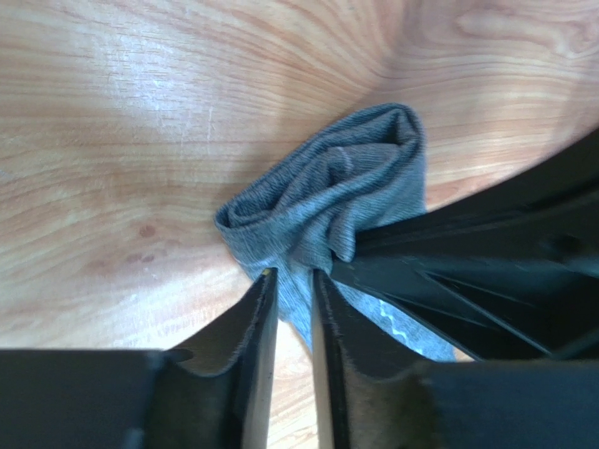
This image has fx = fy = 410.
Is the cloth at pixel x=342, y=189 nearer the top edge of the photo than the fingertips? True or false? true
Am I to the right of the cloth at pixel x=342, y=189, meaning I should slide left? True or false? false
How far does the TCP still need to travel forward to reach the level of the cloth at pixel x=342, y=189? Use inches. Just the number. 0.9
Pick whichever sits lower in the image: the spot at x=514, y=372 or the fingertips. the spot at x=514, y=372
